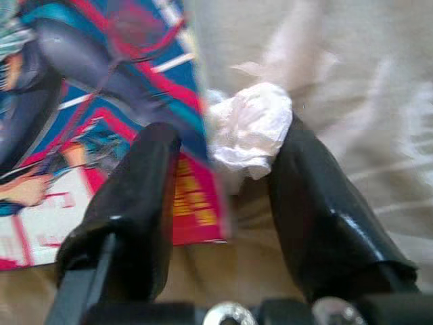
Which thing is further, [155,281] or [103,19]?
[103,19]

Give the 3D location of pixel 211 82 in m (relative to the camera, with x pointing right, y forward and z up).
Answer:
(-0.001, 0.091, 0.026)

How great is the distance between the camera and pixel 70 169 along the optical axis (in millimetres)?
117

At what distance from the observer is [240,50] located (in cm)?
9.1

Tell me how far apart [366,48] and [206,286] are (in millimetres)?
107

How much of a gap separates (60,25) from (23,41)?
20 millimetres

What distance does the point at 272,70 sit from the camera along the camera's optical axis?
0.293 ft

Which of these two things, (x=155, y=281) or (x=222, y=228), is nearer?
(x=155, y=281)

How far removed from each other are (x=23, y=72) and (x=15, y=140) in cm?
3.0

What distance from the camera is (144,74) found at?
0.317 feet

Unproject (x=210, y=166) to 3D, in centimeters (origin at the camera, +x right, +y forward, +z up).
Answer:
(-0.2, 9.1, -0.2)

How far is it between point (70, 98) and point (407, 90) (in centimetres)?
12.2

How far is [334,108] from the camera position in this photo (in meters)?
0.088

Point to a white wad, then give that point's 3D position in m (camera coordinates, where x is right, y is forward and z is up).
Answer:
(250, 129), at (0.010, 0.079, 0.009)

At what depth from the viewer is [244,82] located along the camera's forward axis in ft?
0.300

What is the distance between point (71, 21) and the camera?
0.101 meters

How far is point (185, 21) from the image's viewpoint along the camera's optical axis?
0.090 meters
